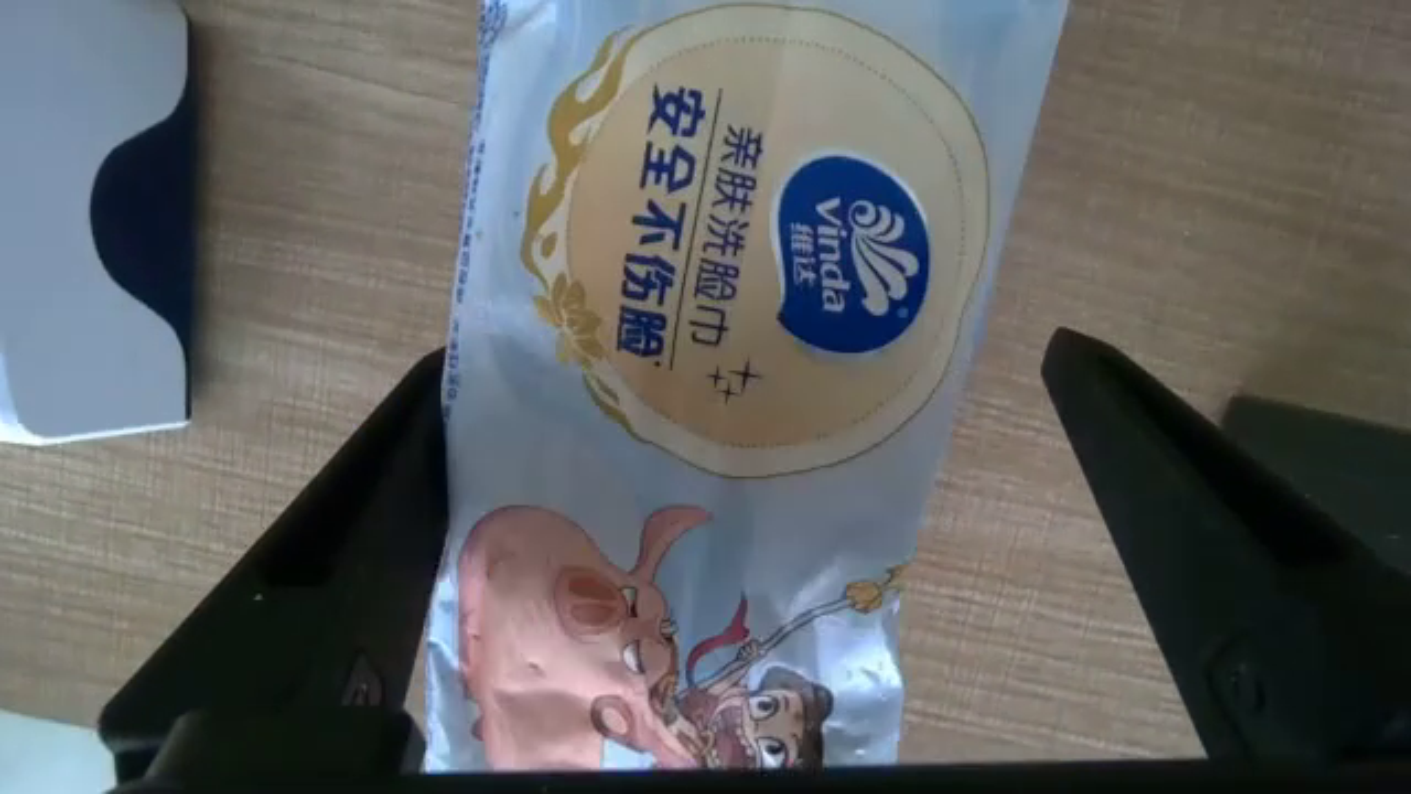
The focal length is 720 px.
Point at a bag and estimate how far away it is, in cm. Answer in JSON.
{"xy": [741, 179], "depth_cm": 8.3}
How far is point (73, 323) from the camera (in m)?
0.156
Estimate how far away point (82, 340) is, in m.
0.159
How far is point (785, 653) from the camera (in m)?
0.095
